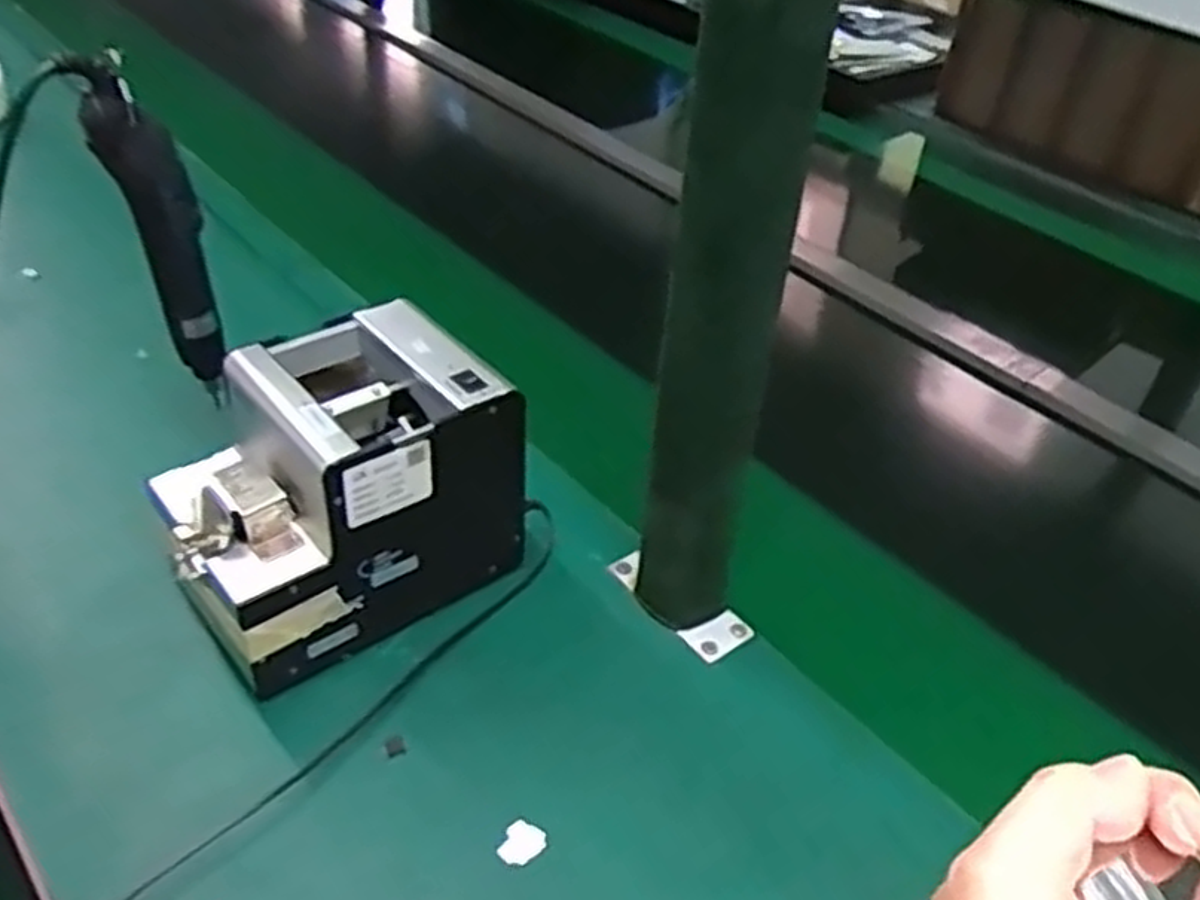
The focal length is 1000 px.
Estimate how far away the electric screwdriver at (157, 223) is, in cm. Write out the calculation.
Edges: (77, 58), (218, 386)
Physical size across the line of sight: about 22.0 cm
Apparent size = sqrt((218 - 77)^2 + (386 - 58)^2) = 357 px
Depth = focal length * physical size / apparent size = 1000 * 22.0 / 357 = 61.6 cm
